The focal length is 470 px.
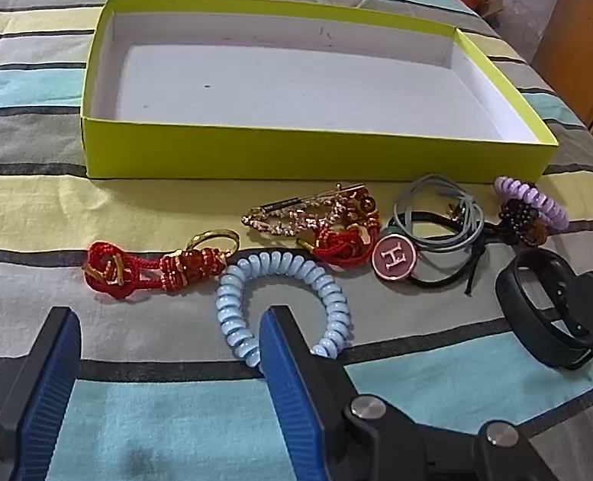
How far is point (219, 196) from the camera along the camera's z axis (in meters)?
0.22

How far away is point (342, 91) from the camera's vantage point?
29.7 centimetres

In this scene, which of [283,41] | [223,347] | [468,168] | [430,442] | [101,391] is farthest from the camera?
[283,41]

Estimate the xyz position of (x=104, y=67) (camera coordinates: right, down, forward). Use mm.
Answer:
(-113, -106, 253)

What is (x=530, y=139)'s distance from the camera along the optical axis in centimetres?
28.8

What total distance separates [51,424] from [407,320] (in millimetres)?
151

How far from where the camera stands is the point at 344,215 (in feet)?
0.72

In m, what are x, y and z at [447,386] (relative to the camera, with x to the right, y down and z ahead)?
(0.065, 0.060, 0.181)

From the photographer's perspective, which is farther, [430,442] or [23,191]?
[23,191]

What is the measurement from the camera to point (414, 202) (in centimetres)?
24.6

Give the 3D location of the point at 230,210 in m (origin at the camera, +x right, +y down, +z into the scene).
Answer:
(-0.030, -0.013, 0.212)

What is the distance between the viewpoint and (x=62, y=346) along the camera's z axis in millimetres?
95

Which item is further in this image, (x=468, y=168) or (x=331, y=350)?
(x=468, y=168)

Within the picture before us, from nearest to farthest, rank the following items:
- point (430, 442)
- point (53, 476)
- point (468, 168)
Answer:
point (430, 442)
point (53, 476)
point (468, 168)

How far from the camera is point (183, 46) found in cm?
29.4

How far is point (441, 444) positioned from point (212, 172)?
0.17 metres

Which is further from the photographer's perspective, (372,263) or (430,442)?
(372,263)

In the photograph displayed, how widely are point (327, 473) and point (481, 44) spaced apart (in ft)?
1.52

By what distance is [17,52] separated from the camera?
0.26 m

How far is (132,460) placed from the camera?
13.4 centimetres

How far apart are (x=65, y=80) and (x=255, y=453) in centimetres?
23.5

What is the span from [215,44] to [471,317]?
0.24 meters

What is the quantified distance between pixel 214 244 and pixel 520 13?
1.73 metres
